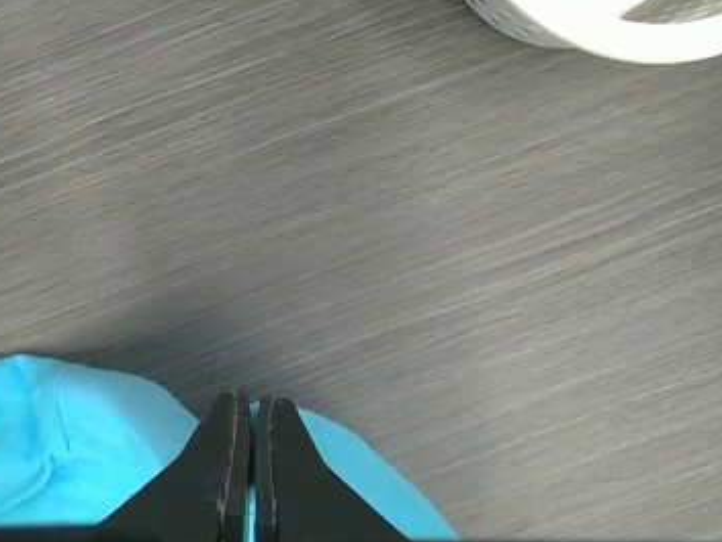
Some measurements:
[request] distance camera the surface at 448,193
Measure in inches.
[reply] roughly 13.5 in
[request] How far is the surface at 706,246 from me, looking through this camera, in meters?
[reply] roughly 0.360 m
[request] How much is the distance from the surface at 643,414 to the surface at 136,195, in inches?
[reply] roughly 9.2 in
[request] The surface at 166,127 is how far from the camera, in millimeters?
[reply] roughly 323 mm
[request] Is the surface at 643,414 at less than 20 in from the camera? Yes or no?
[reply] yes
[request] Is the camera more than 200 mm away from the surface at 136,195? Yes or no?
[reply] yes
